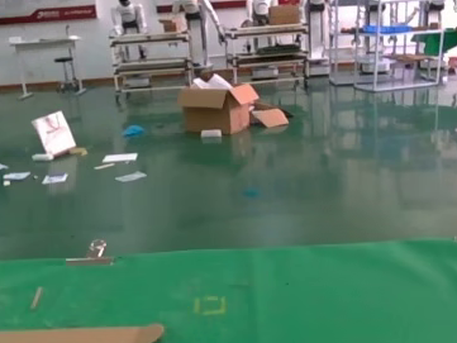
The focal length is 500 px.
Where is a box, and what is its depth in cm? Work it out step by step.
Position in the image: (209, 108)
Edge pixels: (183, 110), (248, 109)
Size in the image = sqrt((248 - 183)^2 + (110 - 109)^2) = 65 px
True size ≈ 57.0 cm
Depth = focal length * true size / size in the image = 500 * 57.0 / 65 = 438.5 cm
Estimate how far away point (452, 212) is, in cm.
292.2
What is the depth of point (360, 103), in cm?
563.8
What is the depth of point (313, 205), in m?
3.07
